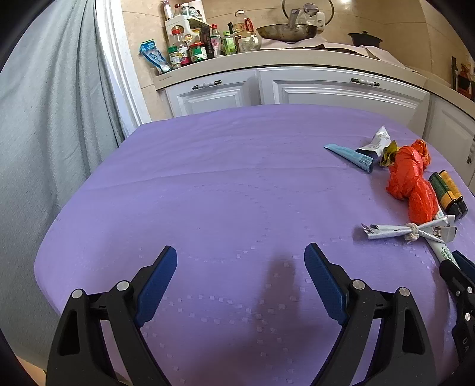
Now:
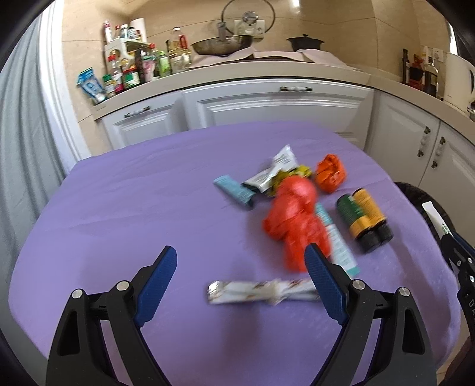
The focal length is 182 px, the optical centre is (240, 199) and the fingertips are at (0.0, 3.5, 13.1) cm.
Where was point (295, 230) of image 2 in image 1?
[420, 187]
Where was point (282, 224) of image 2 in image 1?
[409, 182]
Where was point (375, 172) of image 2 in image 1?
[445, 164]
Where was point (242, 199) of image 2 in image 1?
[366, 162]
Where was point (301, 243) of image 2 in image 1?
[425, 198]
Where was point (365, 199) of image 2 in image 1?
[448, 179]
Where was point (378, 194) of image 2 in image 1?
[453, 179]
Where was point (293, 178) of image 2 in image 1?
[409, 147]
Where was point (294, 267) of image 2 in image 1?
[419, 219]
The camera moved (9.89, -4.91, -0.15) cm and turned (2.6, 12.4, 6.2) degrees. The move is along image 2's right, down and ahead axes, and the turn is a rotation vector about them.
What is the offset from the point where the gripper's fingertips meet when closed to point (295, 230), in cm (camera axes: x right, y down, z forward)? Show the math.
In image 1: (420, 187)
Lens distortion: too large to triangulate
Depth ≈ 14.6 cm
Right of the camera ≈ 4.6 cm
Down from the camera ≈ 2.6 cm
From the fingertips = (right, down, depth) - fingertips = (4.6, 2.6, 14.6) - (0.0, 3.5, 13.1) = (4.6, -0.9, 1.5) cm
Between the fingers? no
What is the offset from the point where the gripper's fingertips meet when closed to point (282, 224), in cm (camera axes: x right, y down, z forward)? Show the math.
In image 1: (409, 182)
Lens distortion: too large to triangulate
Depth ≈ 15.3 cm
Right of the camera = (x - centre x) × depth / focal length = (282 - 240) × 15.3 / 182 = 3.5 cm
Down from the camera = (y - centre y) × depth / focal length = (224 - 199) × 15.3 / 182 = 2.1 cm
From the fingertips = (right, down, depth) - fingertips = (3.5, 2.1, 15.3) - (0.0, 3.5, 13.1) = (3.5, -1.4, 2.2) cm
Between the fingers? no
